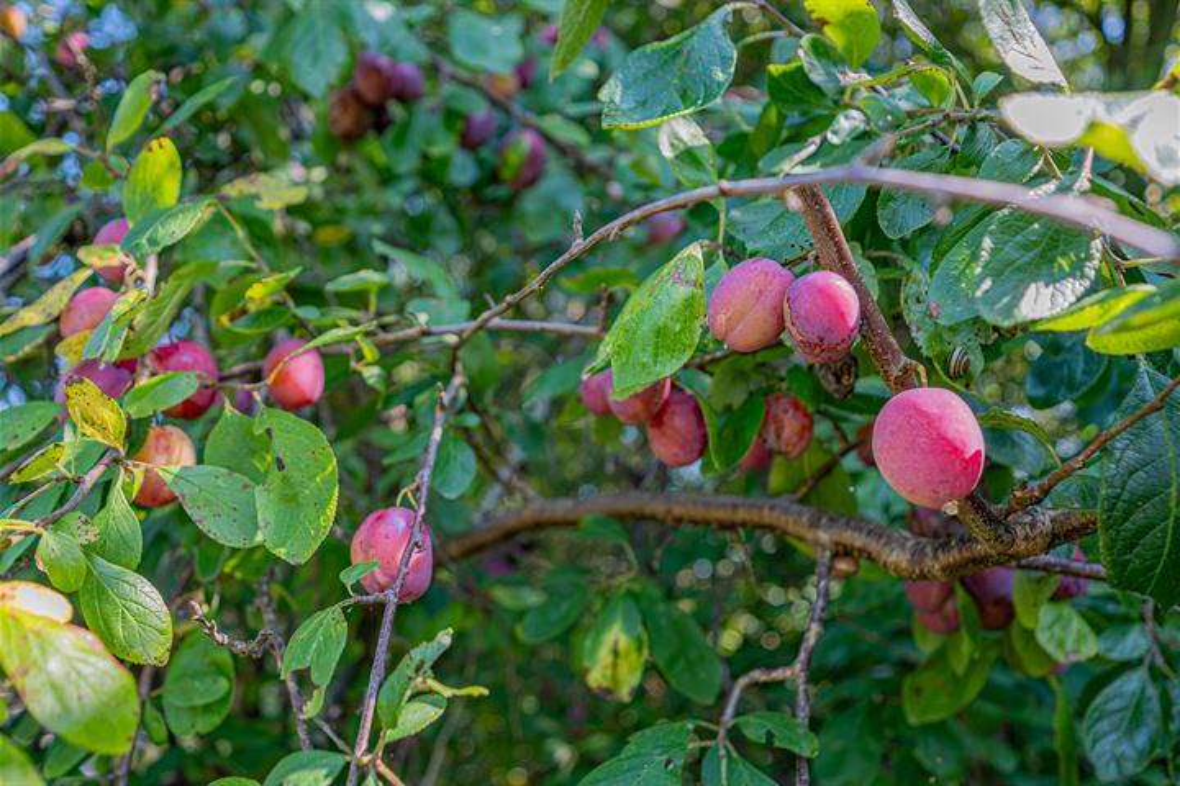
Tell which is farther away: the thick tree branch located at <797, 526> or the green leaf located at <658, 325>. the thick tree branch
Tell which is farther away: the point at <836, 264> or the point at <830, 529>. the point at <830, 529>
What is the distance between the camera and the point at <954, 423>? 0.534m
quick q: the point at <649, 326> under 0.3m from the cam? nope
Estimate how far the thick tree branch located at <797, 526> lies from the green leaf located at <658, 325> in the physical scene. 0.205m
Find the distance between the point at <830, 529> and the point at <954, 423>. 0.186m
